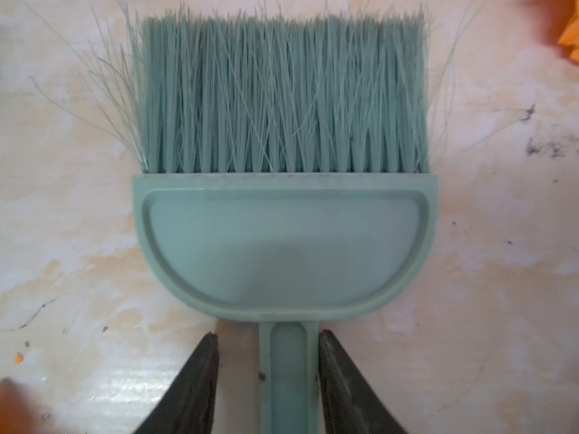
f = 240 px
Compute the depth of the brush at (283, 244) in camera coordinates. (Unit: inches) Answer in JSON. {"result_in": 3.8}
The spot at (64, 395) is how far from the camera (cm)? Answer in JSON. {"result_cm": 9.0}
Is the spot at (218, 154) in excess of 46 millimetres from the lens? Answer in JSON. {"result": true}
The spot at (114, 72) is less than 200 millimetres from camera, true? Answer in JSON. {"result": true}
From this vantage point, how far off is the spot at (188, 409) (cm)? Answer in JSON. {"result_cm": 6.3}
